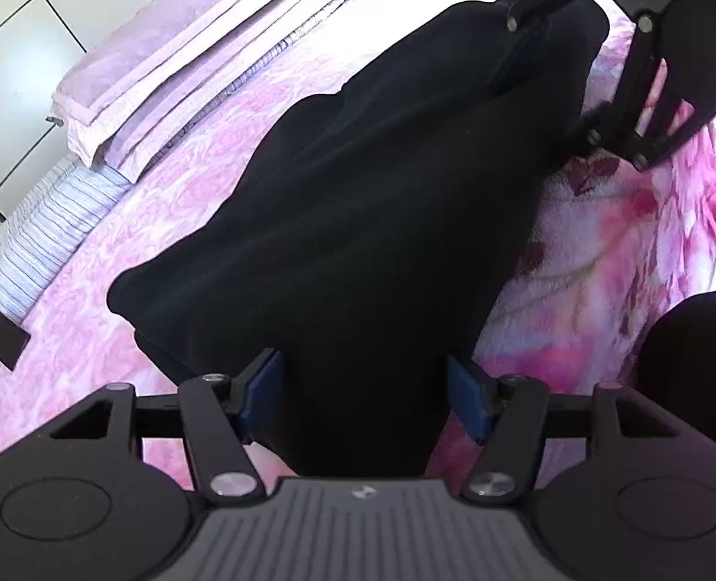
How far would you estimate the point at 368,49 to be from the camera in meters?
0.589

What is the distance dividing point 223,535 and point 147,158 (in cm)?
86.3

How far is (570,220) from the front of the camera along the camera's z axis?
226 mm

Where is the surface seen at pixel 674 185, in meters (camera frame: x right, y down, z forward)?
(0.229, -0.072, 0.252)

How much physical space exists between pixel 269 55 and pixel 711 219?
850 mm

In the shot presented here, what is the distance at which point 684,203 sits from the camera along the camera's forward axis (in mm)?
282

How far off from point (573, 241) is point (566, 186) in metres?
0.041

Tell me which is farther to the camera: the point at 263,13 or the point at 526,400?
the point at 263,13

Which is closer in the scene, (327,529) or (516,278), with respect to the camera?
(327,529)

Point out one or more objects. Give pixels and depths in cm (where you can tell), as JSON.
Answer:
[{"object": "striped grey quilt", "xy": [18, 241], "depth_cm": 68.7}, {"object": "small black rectangle", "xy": [4, 338], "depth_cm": 59.0}, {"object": "pink floral blanket", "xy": [608, 252], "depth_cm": 21.0}, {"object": "black garment", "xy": [348, 204]}]

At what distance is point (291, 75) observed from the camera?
27.23 inches

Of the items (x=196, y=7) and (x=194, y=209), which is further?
(x=196, y=7)

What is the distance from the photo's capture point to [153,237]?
20.85 inches

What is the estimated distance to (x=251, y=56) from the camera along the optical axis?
795 mm

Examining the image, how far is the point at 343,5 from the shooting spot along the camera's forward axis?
0.871m

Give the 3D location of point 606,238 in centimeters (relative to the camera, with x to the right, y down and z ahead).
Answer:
(13.6, -2.7, 21.3)

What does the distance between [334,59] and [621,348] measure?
60.4 cm

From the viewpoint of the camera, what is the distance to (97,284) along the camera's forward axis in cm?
53.7
